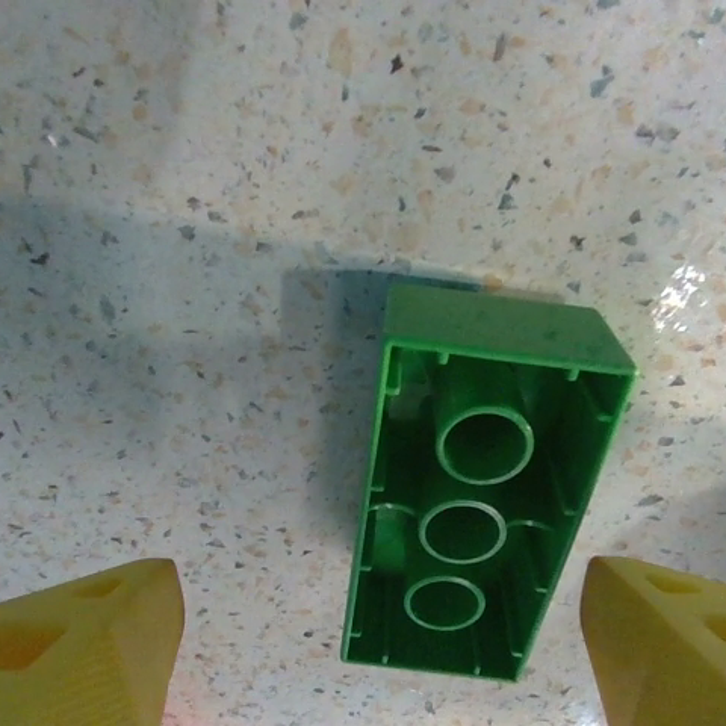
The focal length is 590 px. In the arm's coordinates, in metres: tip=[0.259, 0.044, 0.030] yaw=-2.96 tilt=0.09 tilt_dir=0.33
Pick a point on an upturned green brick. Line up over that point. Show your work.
Upturned green brick: pixel (484, 486)
Spot straight below the gripper: (385, 547)
Gap right in the picture ≈ 0.015 m
Gap up in the picture ≈ 0.017 m
Picture right, in the arm's axes = (cos(yaw), sin(yaw)) = (cos(-2.96), sin(-2.96)) = (-0.984, -0.181)
Picture up, in the arm's axes = (-sin(yaw), cos(yaw)) = (0.181, -0.984)
Move = gap right * picture right + gap up * picture up = 0.015 * (-0.984, -0.181) + 0.017 * (0.181, -0.984) = (-0.012, -0.019) m
New position = tip + move = (0.259, 0.044) + (-0.012, -0.019) = (0.247, 0.025) m
Distance to move = sqrt((-0.012)^2 + (-0.019)^2) = 0.022 m
Already lined up (within 0.02 m)? 0.022 >= 0.02, so no
